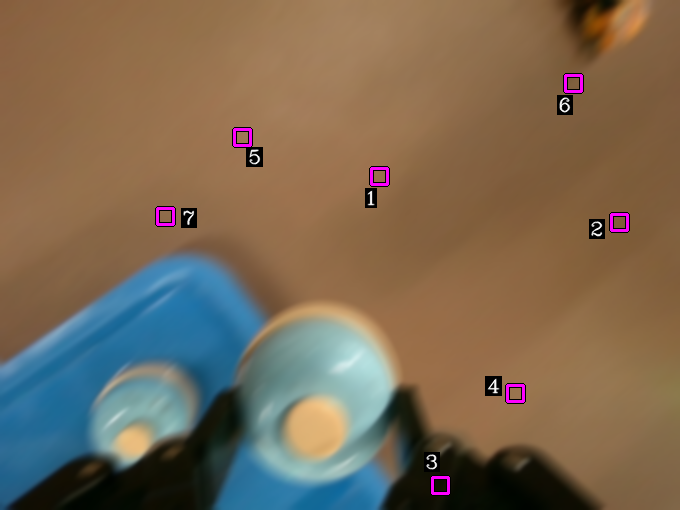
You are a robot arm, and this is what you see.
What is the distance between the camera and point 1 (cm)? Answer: 30.3 centimeters
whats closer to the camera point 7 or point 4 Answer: Point 7
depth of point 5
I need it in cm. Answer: 27.9 centimeters
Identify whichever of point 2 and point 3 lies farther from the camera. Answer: Point 2
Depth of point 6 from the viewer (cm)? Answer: 32.6 centimeters
